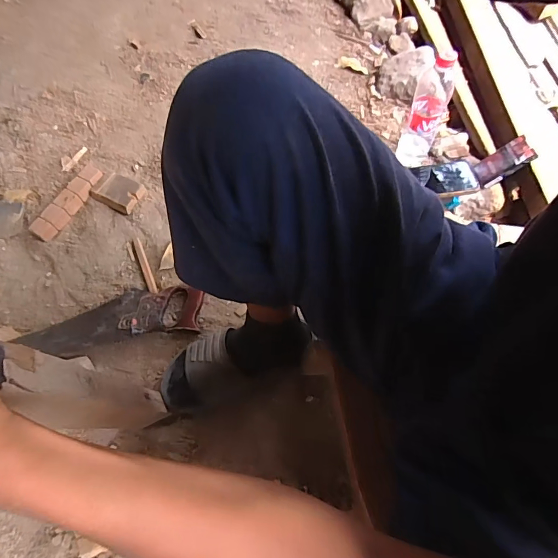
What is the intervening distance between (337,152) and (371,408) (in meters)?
0.296

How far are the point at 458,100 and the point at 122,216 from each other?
77.0 cm

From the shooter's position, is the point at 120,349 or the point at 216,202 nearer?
the point at 216,202

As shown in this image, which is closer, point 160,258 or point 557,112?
point 160,258

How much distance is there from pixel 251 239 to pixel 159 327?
40.1 cm

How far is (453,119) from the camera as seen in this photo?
3.029 ft

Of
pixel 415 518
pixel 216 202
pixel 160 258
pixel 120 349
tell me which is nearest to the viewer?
pixel 216 202

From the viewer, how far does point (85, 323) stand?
65.7 centimetres

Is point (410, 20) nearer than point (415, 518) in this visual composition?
No

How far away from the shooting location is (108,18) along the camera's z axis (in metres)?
1.108

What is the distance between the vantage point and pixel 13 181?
800mm

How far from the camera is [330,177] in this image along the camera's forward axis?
0.280 m

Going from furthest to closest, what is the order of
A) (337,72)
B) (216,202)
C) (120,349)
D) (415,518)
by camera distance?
(337,72)
(120,349)
(415,518)
(216,202)

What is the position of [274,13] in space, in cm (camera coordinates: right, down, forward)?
(-2.1, -75.9, 112.4)

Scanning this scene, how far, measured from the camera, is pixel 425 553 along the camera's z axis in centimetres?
24.1

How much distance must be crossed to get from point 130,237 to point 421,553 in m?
0.712

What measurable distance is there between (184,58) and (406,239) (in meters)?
0.966

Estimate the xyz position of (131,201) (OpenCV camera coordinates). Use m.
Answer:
(-0.314, -0.163, 0.792)

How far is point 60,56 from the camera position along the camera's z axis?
1.038 metres

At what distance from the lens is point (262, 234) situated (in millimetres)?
324

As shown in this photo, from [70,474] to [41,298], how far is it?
64.9 cm

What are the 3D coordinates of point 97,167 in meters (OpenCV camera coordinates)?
(-0.406, -0.246, 0.823)

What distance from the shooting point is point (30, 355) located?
0.841ft
